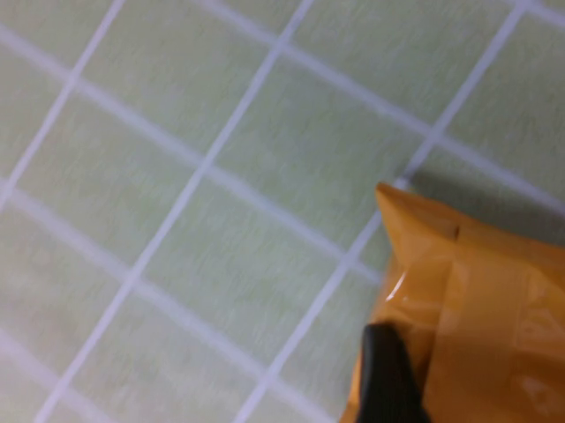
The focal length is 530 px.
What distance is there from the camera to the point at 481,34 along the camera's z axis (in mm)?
145

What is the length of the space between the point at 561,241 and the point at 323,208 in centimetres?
6.2

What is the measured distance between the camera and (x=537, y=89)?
0.142 m

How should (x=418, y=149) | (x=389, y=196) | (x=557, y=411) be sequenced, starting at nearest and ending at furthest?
(x=557, y=411) < (x=389, y=196) < (x=418, y=149)

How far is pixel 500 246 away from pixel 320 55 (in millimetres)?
76

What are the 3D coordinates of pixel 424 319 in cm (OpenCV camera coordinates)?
(3.0, 2.0, 11.4)

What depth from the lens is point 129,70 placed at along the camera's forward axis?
6.46 inches

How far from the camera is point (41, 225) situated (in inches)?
6.59

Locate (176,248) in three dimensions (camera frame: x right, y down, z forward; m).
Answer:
(-0.031, 0.007, 0.159)

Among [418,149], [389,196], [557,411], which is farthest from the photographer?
[418,149]

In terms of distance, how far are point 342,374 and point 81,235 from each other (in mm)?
88

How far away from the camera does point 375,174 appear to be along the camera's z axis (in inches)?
5.88

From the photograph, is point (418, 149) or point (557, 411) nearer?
point (557, 411)

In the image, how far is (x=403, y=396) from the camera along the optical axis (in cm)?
8.6

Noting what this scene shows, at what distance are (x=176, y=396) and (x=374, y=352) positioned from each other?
79 mm

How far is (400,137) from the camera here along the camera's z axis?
148 millimetres

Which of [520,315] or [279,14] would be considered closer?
[520,315]

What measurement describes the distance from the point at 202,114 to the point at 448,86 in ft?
0.230

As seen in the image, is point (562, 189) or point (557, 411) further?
point (562, 189)

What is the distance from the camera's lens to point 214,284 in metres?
0.157

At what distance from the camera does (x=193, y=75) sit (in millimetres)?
160

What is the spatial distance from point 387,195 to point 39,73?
11.7 cm

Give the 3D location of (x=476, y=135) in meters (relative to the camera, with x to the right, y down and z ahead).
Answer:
(0.053, -0.024, 0.145)
